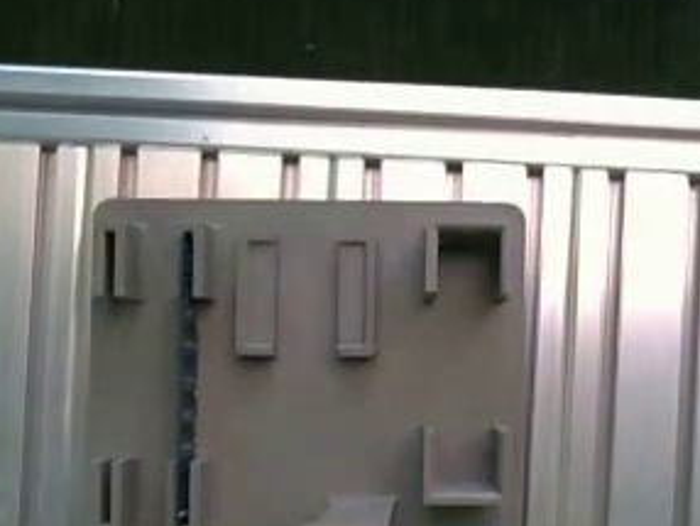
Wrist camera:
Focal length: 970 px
How far away from the viewer does the surface at column 480, row 67 sit?

51.6in

How far away from the viewer does the surface at column 618, row 500 sit?

17.8in

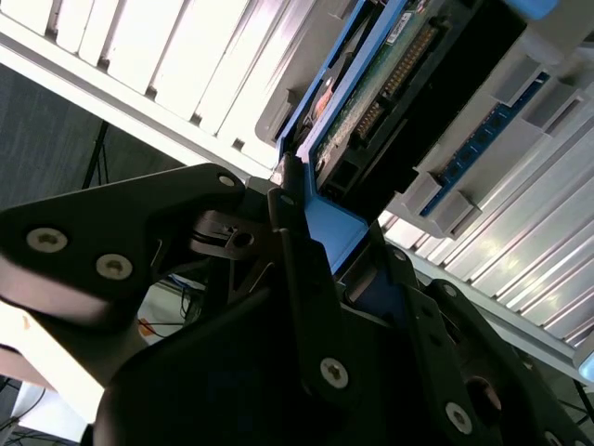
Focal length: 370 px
How far away from the viewer does the surface at column 50, row 95 sit?

42.7in

How far away from the viewer does the surface at column 217, row 209 sit?

4.0in

